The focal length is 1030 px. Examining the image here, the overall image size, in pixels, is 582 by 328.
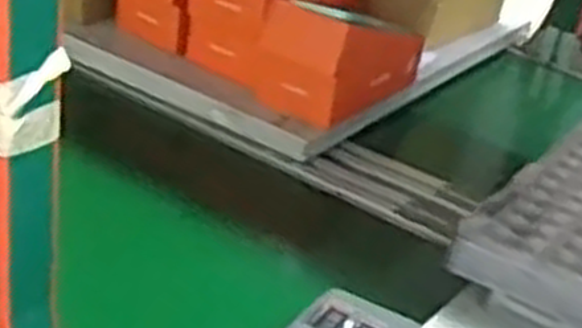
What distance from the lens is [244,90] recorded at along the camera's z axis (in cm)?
116.4

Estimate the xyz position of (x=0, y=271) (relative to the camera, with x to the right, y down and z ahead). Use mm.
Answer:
(-171, 63, 595)

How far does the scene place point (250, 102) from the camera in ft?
3.831

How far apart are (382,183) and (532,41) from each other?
420 millimetres

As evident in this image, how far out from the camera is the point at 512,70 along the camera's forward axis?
4.682ft

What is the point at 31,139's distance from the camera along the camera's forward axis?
1.839 feet

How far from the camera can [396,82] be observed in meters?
1.171

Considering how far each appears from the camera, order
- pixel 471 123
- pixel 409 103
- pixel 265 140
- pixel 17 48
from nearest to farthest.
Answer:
pixel 17 48, pixel 265 140, pixel 409 103, pixel 471 123

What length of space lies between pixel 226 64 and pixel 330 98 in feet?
0.458

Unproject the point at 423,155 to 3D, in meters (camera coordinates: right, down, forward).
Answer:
(0.189, -0.011, 1.503)

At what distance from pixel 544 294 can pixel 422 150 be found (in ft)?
2.282

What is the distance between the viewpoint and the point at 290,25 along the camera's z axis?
1.069m

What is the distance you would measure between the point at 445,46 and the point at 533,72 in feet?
0.558

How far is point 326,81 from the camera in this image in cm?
106.9

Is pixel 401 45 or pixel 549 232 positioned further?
pixel 401 45

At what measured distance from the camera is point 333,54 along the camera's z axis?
1055 mm

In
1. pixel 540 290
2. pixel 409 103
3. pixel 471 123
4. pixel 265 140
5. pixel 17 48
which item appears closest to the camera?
pixel 17 48

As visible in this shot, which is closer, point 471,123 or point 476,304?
point 476,304

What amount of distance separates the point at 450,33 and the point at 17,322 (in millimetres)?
831

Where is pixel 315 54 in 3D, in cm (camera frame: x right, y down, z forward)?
(2.4, -10.9, 106.3)

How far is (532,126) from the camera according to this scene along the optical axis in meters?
1.441

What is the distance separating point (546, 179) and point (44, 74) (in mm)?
575
